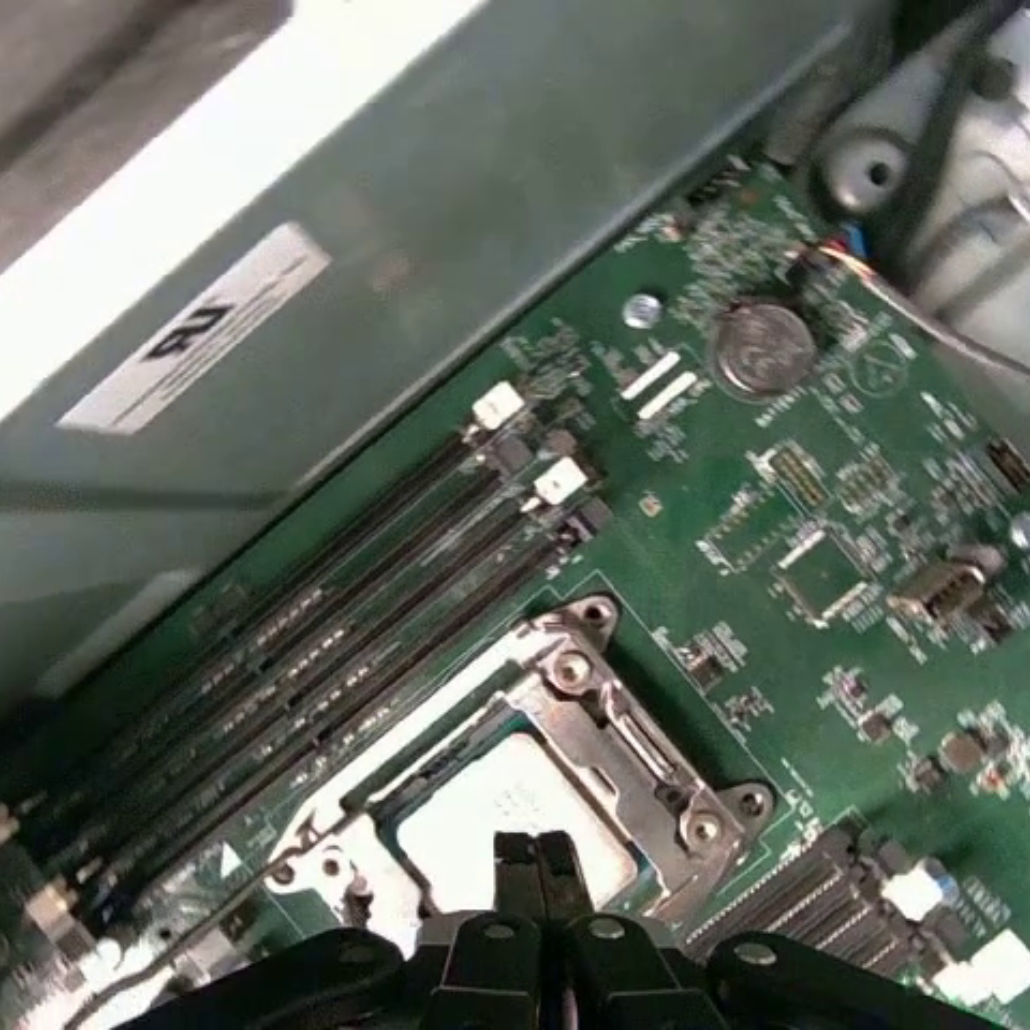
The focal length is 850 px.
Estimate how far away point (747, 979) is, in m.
0.098
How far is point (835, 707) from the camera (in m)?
0.193
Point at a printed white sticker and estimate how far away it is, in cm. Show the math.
Pixel: (288, 258)
Endpoints: (92, 431), (309, 240)
Span in pixels = √((309 − 92)² + (431 − 240)²) = 289 px
Real span ≈ 3.0 cm
Depth = focal length × real span ÷ span in pixels = 850 × 3.0 ÷ 289 = 8.8 cm
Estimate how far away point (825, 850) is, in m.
0.188
